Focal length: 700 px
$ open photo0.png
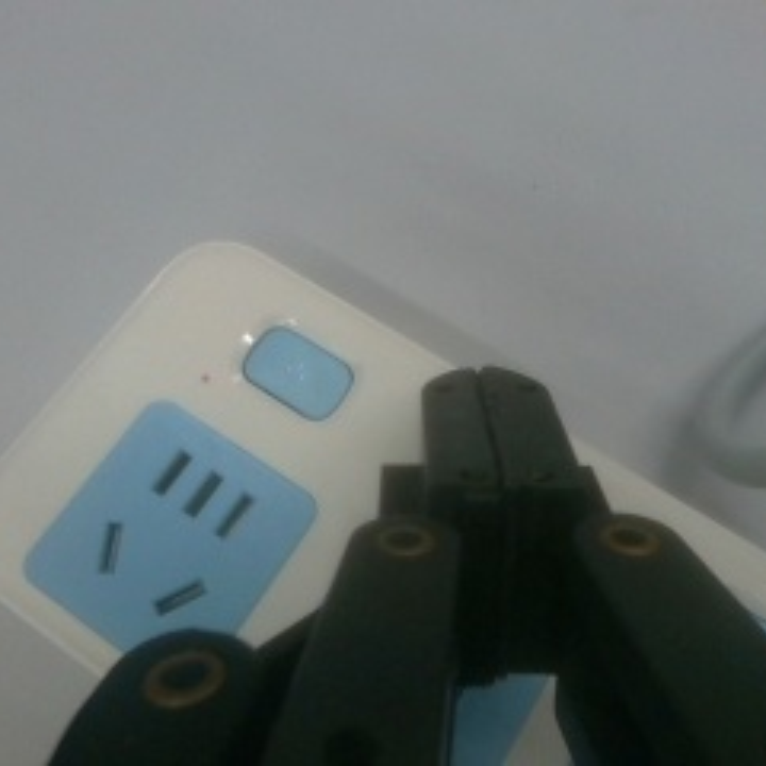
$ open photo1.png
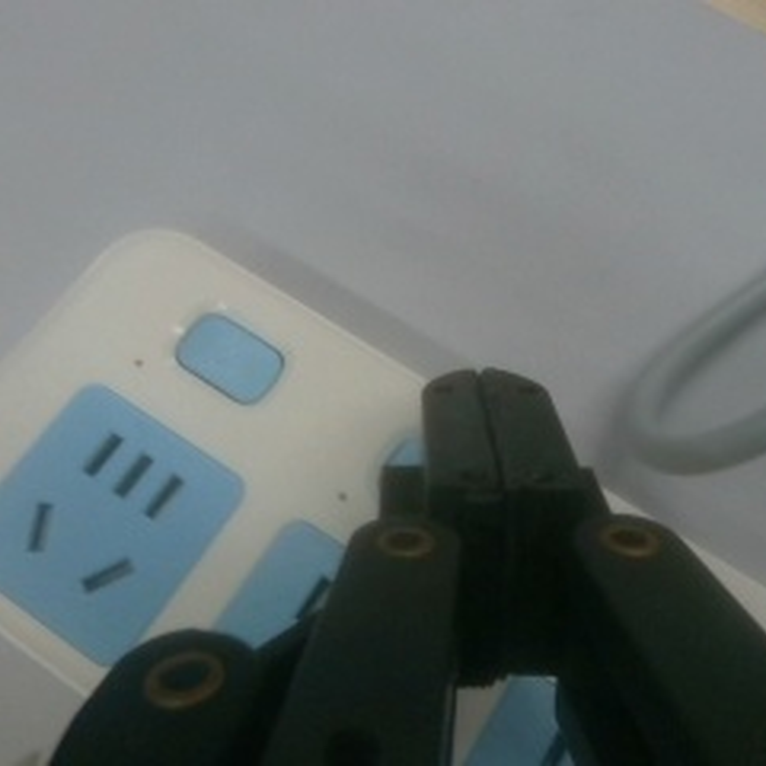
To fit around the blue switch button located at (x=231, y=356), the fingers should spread 1.1 cm.
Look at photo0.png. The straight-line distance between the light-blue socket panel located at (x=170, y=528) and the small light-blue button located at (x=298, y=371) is 3.2 cm.
